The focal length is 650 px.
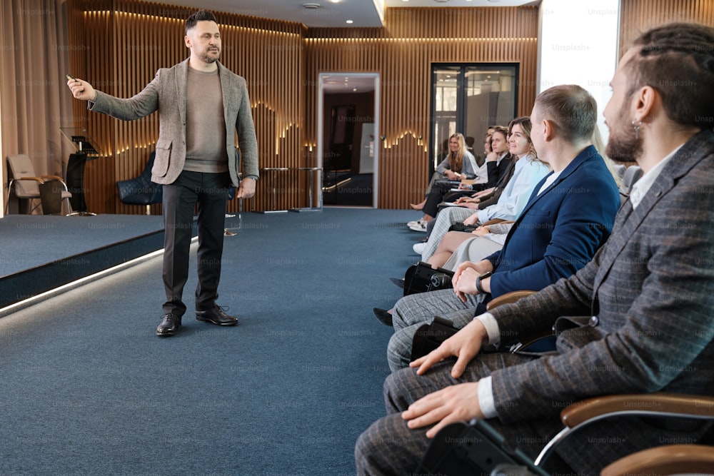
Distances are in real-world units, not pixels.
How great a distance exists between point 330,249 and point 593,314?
229 inches

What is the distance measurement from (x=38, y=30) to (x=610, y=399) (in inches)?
385

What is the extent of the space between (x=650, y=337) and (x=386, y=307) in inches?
134

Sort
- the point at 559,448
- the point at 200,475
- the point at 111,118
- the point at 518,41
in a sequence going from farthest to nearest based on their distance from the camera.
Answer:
the point at 518,41
the point at 111,118
the point at 200,475
the point at 559,448

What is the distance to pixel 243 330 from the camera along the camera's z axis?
389 centimetres

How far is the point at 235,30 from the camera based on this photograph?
35.2 ft

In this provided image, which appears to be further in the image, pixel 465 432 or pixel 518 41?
pixel 518 41

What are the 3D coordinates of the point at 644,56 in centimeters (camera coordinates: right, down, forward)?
(56, -36, 128)

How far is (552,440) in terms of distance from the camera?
122 cm

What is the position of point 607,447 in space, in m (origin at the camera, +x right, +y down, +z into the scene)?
(0.47, 0.39, 1.22)

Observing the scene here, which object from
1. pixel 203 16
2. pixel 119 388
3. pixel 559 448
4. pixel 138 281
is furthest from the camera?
pixel 138 281

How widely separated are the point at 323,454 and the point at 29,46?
853cm

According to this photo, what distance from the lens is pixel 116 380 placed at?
117 inches

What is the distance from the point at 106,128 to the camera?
387 inches

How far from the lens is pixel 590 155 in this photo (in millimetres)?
2186

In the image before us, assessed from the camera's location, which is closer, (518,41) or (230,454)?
(230,454)

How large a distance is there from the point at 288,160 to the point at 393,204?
219cm

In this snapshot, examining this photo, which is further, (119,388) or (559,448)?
(119,388)

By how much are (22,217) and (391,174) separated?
6687 millimetres

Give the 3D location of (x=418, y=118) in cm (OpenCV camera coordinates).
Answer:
(114, -220, 1208)

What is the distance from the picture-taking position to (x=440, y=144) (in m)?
12.2

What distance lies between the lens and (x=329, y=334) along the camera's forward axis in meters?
3.84

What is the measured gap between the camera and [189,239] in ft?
12.5
